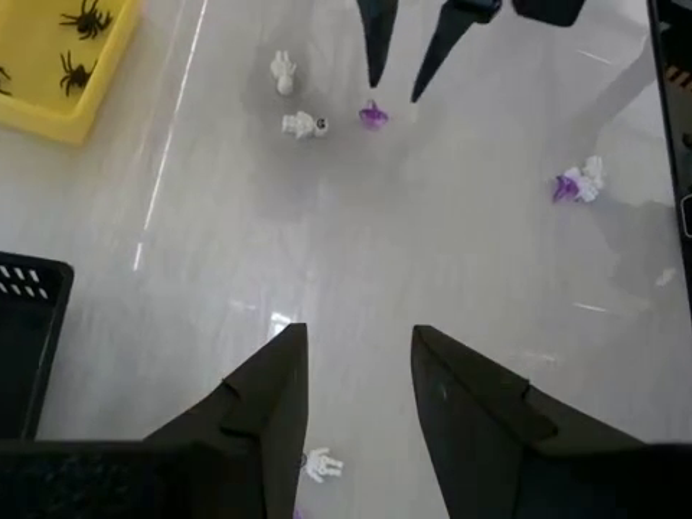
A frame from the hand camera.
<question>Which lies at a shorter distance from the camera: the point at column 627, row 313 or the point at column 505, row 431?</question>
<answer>the point at column 505, row 431</answer>
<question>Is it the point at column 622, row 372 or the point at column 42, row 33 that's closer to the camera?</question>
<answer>the point at column 42, row 33</answer>
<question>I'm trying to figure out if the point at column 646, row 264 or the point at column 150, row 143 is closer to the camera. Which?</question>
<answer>the point at column 150, row 143</answer>
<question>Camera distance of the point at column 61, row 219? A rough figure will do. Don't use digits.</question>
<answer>twenty-eight centimetres</answer>
